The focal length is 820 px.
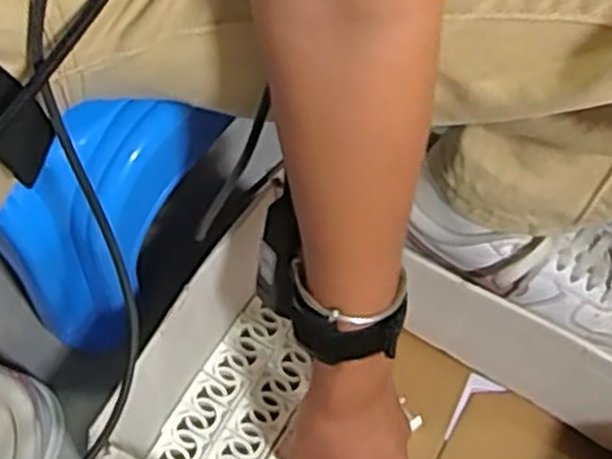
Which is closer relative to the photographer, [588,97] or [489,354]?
[588,97]

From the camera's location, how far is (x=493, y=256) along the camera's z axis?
54.9cm

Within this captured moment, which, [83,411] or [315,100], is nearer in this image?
[315,100]

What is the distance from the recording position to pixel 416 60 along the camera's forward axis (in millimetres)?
301

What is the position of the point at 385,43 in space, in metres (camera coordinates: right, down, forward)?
(0.027, -0.064, 0.295)

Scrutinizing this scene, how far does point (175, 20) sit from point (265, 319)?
279 millimetres

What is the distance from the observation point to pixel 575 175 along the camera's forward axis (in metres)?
0.47

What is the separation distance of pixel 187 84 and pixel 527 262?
0.856ft

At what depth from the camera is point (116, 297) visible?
21.43 inches

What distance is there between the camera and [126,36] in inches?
14.29

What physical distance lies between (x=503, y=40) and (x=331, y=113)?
0.08m

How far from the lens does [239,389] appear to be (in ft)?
1.86

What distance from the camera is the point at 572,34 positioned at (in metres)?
0.34

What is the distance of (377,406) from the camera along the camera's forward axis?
47.4cm

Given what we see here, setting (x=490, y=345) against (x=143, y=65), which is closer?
(x=143, y=65)

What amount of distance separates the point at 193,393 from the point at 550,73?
13.04 inches

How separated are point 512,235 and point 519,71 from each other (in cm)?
19.7

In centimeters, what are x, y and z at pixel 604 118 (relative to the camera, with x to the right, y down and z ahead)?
(14.3, -5.2, 41.6)

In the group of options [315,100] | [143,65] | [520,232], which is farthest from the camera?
[520,232]

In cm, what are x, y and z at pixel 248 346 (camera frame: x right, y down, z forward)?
(-4.2, 8.5, 58.1)

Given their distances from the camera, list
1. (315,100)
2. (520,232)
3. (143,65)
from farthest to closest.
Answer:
(520,232) > (143,65) > (315,100)

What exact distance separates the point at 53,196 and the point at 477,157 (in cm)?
25.0

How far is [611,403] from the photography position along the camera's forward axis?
20.89 inches
